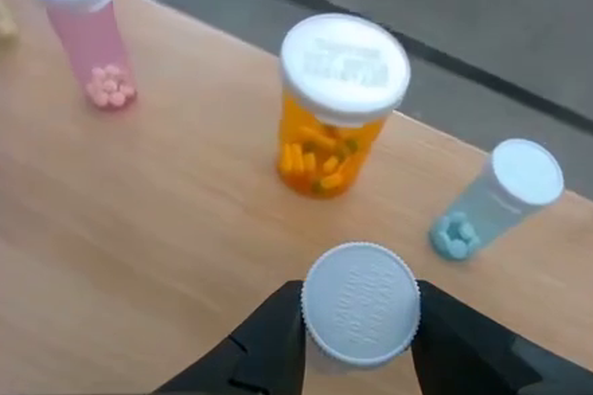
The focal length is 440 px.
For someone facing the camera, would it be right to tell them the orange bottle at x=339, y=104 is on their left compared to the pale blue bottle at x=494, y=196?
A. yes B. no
B
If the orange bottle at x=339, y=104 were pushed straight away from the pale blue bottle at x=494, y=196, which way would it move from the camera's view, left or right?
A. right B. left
B
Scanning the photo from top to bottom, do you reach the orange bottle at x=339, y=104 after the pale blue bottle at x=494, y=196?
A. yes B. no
B
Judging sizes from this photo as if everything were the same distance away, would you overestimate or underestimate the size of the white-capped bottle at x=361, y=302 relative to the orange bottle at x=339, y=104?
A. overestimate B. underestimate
A
